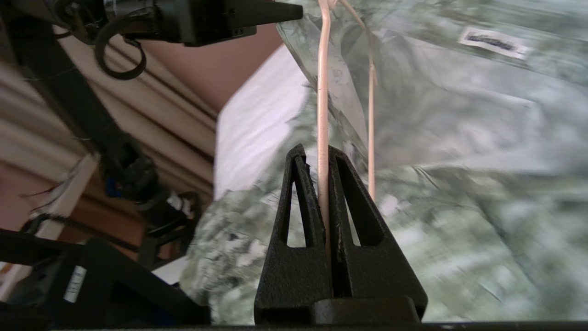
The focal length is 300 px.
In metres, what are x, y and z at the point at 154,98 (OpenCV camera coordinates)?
(-0.662, -0.320, 1.388)

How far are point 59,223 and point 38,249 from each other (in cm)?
92.4

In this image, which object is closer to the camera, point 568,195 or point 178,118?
point 568,195

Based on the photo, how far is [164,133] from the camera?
1.444 m

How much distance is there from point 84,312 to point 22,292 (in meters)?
0.060

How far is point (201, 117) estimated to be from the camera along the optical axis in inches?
60.59

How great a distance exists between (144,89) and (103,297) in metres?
1.239

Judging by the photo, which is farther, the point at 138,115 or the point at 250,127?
the point at 138,115

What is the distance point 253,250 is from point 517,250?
0.306 m

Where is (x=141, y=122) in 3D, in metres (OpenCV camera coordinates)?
(-0.720, -0.203, 1.377)

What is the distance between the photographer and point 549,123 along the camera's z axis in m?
0.239

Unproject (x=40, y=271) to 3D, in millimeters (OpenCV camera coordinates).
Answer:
(-268, 111, 307)

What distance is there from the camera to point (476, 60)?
1.031ft

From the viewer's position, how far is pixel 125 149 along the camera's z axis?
0.575 metres

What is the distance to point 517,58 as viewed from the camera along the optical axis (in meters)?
0.285

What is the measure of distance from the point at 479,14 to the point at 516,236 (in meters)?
0.281

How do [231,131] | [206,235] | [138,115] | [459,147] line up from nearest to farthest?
[459,147]
[206,235]
[231,131]
[138,115]

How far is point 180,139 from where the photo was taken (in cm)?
149.7

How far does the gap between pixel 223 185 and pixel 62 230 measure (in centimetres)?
82.5

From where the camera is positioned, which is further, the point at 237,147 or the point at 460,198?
the point at 237,147

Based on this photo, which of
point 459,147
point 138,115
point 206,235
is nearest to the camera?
point 459,147

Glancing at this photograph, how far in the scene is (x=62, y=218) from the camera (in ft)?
3.447

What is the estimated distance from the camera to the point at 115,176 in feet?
1.901
